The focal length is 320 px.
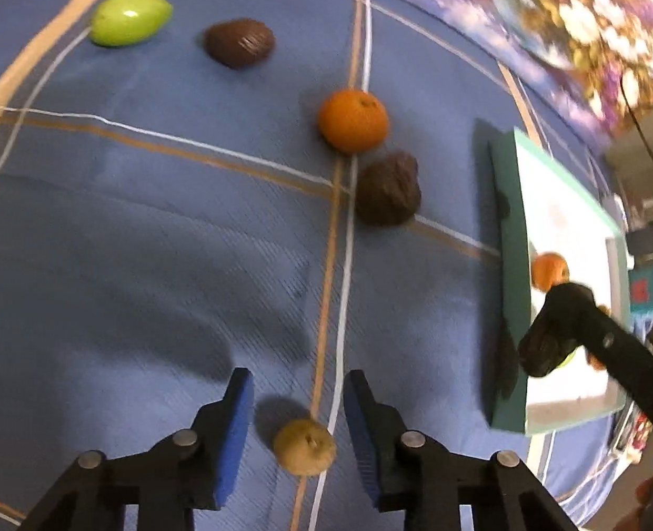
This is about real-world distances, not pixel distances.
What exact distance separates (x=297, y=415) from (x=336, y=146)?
0.453ft

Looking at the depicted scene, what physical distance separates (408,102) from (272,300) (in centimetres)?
17.3

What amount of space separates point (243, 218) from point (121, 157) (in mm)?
70

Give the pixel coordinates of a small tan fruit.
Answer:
(304, 446)

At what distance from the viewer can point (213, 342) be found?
0.423ft

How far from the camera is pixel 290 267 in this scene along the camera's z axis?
0.150 m

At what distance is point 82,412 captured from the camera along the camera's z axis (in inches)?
3.86

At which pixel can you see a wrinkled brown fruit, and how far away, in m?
(387,189), 0.151 m

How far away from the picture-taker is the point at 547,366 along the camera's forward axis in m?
0.120

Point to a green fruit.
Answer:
(130, 18)

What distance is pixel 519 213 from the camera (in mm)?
198

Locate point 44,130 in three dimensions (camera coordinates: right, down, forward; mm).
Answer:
(-146, -77, 112)

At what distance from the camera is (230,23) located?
0.145m

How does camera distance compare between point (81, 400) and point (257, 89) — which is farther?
point (257, 89)

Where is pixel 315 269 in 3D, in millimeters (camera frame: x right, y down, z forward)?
(-5, 2, 155)

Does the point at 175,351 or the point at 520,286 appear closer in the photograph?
the point at 175,351

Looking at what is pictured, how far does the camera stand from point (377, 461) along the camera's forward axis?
6.9 cm

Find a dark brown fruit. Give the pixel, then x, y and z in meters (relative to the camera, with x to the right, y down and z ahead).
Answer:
[240,42], at (-0.044, -0.127, 0.145)

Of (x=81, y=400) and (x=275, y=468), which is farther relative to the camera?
(x=275, y=468)

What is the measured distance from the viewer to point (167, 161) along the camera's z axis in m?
0.137

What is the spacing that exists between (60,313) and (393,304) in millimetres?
164
